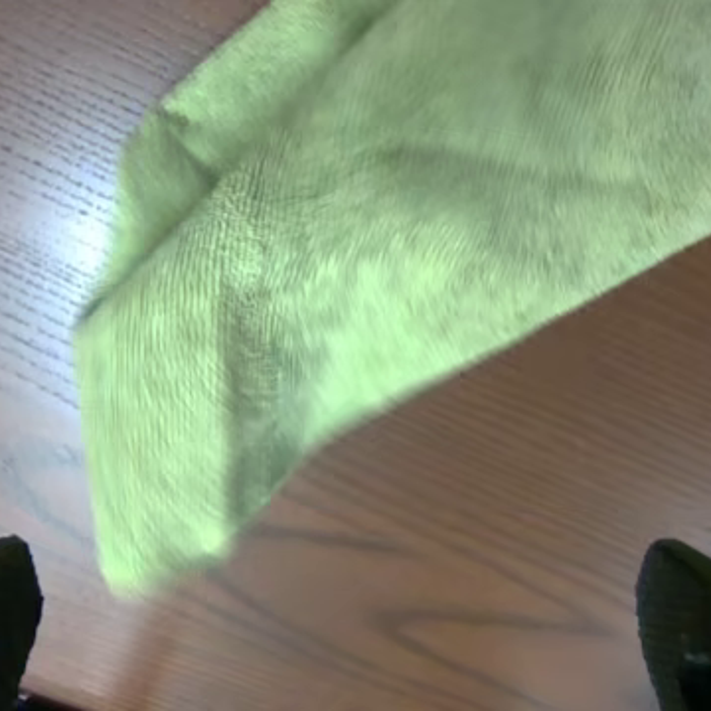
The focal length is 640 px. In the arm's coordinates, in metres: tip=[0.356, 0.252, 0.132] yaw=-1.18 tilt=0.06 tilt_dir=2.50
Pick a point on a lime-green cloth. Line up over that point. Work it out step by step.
Lime-green cloth: pixel (423, 164)
Where the gripper would land: (348, 305)
Offset right in the image ≈ 0.020 m
Offset up in the image ≈ 0.041 m
Image right, in the arm's axes = (cos(yaw), sin(yaw)) = (cos(-1.18), sin(-1.18)) = (0.381, -0.925)
Image up, in the arm's axes = (-sin(yaw), cos(yaw)) = (0.925, 0.381)
Move = offset right × image right + offset up × image up = 0.020 × (0.381, -0.925) + 0.041 × (0.925, 0.381) = (0.046, -0.003) m
New position = tip + move = (0.356, 0.252) + (0.046, -0.003) = (0.402, 0.249) m
Distance to move = √(0.046² + (-0.003)²) = 0.046 m
Lined up before the move (within 0.02 m)? 0.046 ≥ 0.02, so no
